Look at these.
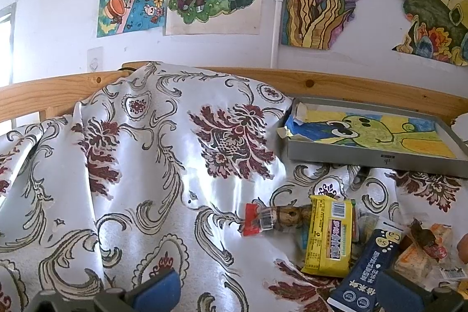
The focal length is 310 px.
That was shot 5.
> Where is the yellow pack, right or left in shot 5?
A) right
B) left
A
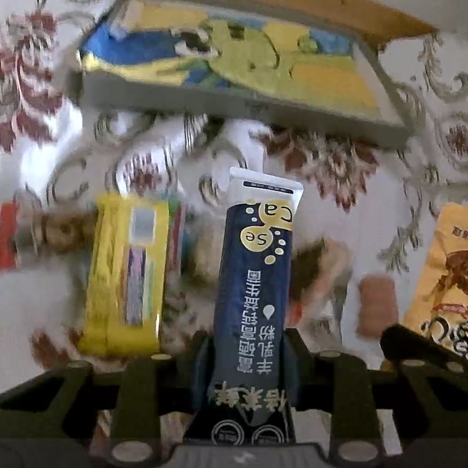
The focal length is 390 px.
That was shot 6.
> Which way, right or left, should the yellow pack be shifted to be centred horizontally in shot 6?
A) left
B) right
B
